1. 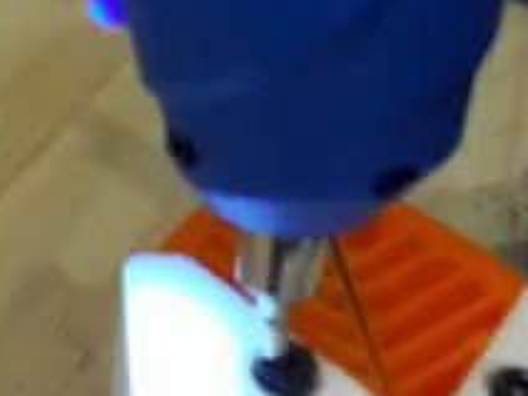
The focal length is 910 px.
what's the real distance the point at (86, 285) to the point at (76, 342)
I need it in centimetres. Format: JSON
{"estimate_cm": 3.3}
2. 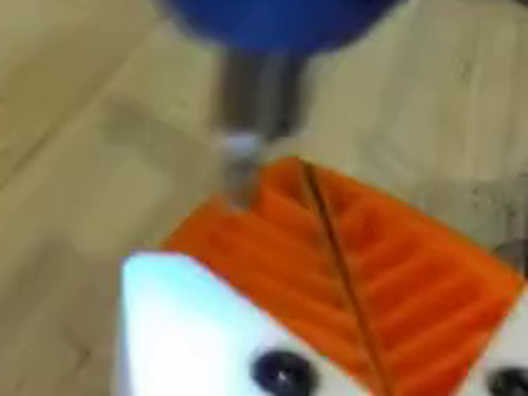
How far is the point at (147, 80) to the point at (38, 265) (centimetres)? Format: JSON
{"estimate_cm": 17.8}
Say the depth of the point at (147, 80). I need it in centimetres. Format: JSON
{"estimate_cm": 53.1}
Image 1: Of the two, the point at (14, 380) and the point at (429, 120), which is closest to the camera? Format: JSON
{"estimate": "point at (429, 120)"}
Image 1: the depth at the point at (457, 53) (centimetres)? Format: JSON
{"estimate_cm": 9.7}
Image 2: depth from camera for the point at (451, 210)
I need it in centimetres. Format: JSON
{"estimate_cm": 52.7}
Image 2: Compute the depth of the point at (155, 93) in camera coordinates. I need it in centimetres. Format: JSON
{"estimate_cm": 52.2}
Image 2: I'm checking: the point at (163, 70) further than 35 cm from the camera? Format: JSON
{"estimate": true}
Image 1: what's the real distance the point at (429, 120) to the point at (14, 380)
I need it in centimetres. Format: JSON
{"estimate_cm": 27.1}
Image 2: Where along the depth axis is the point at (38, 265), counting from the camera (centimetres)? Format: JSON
{"estimate_cm": 38.5}
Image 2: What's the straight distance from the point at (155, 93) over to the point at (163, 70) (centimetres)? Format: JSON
{"estimate_cm": 2.8}
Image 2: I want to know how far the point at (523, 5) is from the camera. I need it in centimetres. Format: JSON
{"estimate_cm": 80.2}
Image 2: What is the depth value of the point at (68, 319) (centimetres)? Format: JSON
{"estimate_cm": 36.8}
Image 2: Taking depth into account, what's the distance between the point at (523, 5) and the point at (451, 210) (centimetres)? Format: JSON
{"estimate_cm": 34.1}
